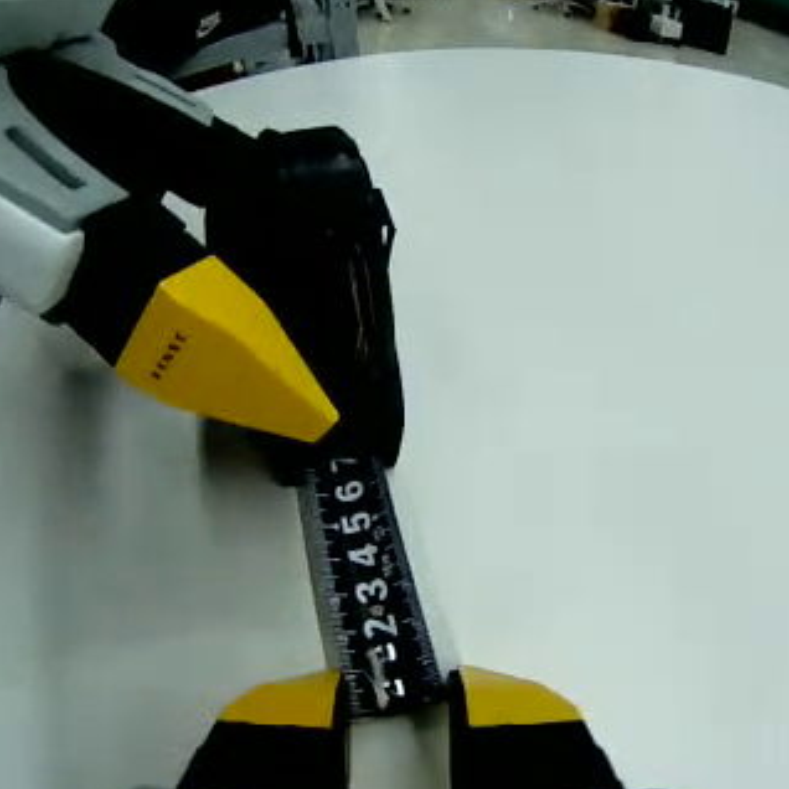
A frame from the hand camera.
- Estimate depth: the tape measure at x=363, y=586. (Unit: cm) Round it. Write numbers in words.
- Thirteen centimetres
